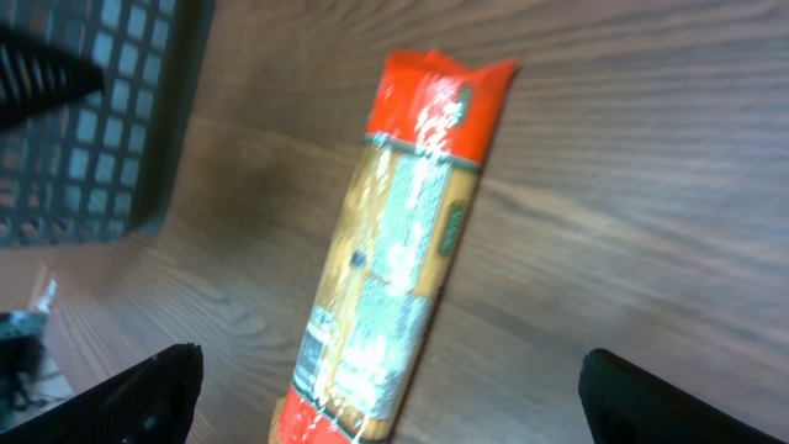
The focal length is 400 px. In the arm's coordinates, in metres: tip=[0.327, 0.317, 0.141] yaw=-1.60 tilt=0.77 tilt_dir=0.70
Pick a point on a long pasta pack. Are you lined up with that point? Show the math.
Long pasta pack: at (439, 99)
Spot straight below the gripper: (539, 311)
Offset right in the image ≈ -0.045 m
Offset up in the image ≈ 0.121 m
Image right, in the arm's axes = (cos(yaw), sin(yaw)) = (cos(-1.60), sin(-1.60)) = (-0.029, -1.000)
Image up, in the arm's axes = (-sin(yaw), cos(yaw)) = (1.000, -0.029)
Move = offset right × image right + offset up × image up = -0.045 × (-0.029, -1.000) + 0.121 × (1.000, -0.029) = (0.122, 0.041) m
New position = tip + move = (0.327, 0.317) + (0.122, 0.041) = (0.449, 0.358) m
Length of the move = √(0.122² + 0.041²) = 0.129 m
Lined up (within 0.02 m)? 0.129 ≥ 0.02, so no
